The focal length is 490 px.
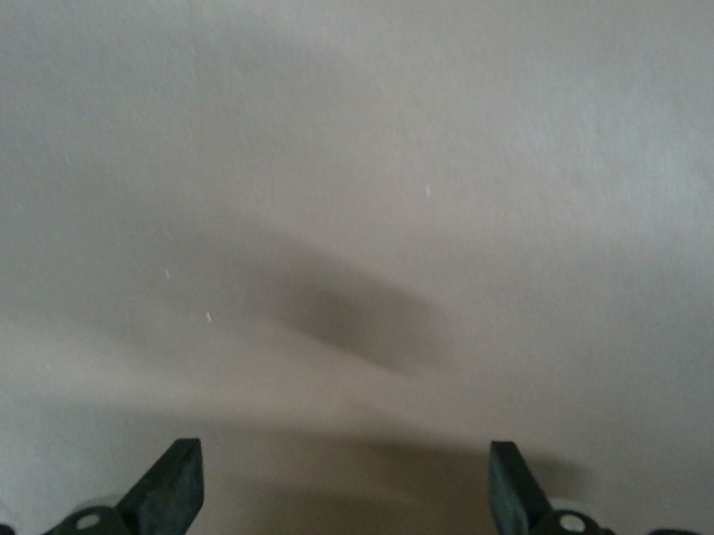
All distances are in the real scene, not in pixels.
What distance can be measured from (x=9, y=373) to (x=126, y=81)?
0.495 ft

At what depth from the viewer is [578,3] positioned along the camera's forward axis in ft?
0.56

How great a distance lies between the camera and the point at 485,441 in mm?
224

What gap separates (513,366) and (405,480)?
79 mm

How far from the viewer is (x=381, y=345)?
21.4cm

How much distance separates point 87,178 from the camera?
20.4 cm

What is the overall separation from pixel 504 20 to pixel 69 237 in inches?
7.66

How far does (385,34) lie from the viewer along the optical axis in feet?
0.58

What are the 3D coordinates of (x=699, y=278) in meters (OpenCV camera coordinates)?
(0.141, 0.004, 0.193)

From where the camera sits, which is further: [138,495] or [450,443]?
[450,443]

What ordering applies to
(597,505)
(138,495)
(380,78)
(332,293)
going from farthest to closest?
(597,505), (332,293), (380,78), (138,495)

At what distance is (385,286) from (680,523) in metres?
0.19

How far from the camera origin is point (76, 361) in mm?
230

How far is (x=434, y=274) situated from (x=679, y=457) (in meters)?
0.15

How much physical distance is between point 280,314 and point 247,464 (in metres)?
0.08

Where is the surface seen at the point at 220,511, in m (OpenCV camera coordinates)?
(-0.071, 0.127, 0.250)

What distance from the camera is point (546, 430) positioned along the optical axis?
8.64 inches

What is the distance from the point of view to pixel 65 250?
21.4 centimetres

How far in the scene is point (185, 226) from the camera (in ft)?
0.68

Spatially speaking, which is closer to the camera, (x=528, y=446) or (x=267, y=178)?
(x=267, y=178)

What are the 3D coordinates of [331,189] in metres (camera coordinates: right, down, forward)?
(-0.010, -0.031, 0.196)

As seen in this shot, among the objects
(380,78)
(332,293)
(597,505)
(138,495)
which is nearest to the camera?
(138,495)

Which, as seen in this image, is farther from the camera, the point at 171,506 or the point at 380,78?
the point at 380,78
